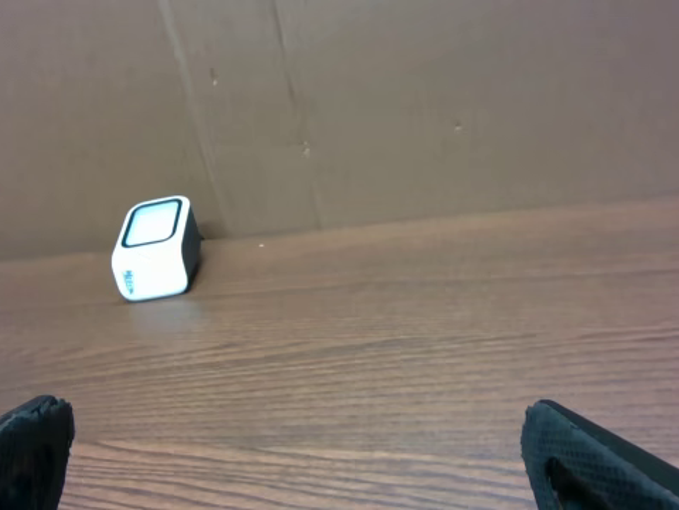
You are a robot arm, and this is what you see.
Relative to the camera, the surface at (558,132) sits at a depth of 56 cm.
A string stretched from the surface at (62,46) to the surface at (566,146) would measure 67 cm.
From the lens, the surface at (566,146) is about 57 cm away.
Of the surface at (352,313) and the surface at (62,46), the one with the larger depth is the surface at (62,46).
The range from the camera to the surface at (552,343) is 38 cm.
